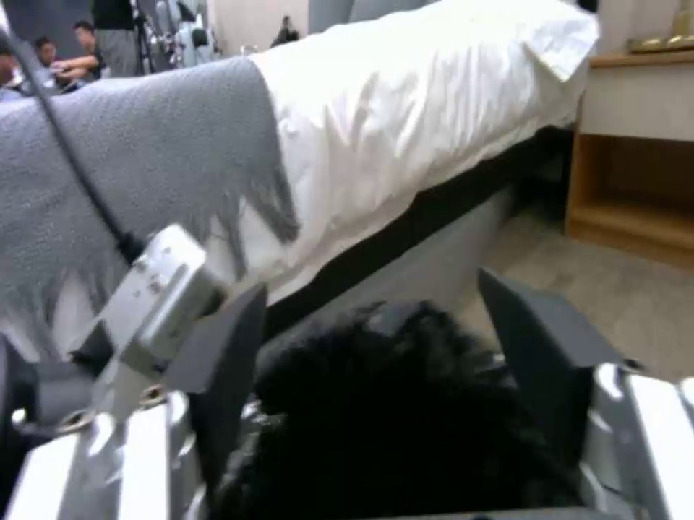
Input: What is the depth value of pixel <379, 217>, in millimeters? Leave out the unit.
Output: 713
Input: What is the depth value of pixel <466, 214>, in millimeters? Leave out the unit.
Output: 982
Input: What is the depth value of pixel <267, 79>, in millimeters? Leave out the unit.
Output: 537
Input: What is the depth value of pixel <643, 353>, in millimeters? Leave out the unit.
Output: 783
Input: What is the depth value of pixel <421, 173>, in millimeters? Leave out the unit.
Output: 731
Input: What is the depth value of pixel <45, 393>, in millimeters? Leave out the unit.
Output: 143
